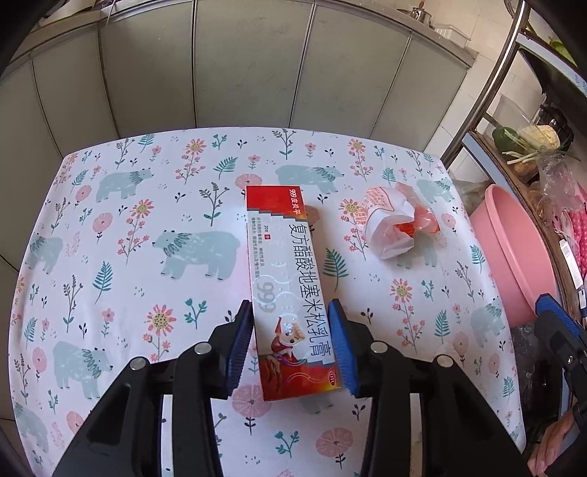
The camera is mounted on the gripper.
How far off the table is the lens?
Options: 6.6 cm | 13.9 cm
13.9 cm
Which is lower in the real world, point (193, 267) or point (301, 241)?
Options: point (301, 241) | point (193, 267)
point (193, 267)
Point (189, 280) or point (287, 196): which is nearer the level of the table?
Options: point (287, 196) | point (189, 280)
point (189, 280)
